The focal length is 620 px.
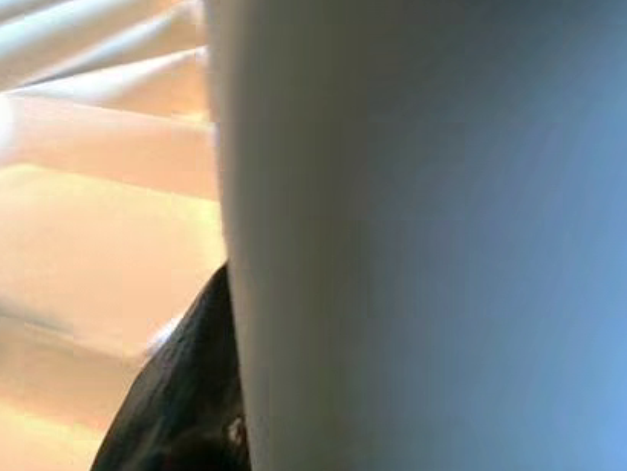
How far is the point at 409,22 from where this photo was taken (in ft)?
0.153

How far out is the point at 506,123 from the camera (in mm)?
48

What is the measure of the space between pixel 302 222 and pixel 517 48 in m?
0.024

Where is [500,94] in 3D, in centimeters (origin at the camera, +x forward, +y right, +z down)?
(4.7, 1.5, -1.1)

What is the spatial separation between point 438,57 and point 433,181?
10mm

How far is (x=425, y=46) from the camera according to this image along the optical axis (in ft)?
0.154

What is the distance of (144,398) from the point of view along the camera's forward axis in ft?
0.220

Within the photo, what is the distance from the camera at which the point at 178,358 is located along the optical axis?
2.73 inches

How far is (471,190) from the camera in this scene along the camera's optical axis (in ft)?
0.167

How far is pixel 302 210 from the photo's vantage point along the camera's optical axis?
0.056 m

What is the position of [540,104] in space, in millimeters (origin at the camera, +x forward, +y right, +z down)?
(47, 18, -10)

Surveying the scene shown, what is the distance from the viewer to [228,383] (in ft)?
0.214

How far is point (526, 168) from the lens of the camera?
4.9 cm

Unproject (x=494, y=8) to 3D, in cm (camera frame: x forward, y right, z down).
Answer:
(4.5, 1.4, -1.7)
